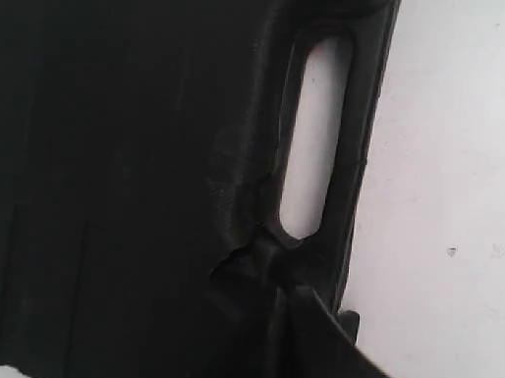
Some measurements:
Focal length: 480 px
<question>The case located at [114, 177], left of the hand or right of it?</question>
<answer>Left</answer>
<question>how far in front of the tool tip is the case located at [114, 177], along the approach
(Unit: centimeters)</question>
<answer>Approximately 10.5 centimeters</answer>
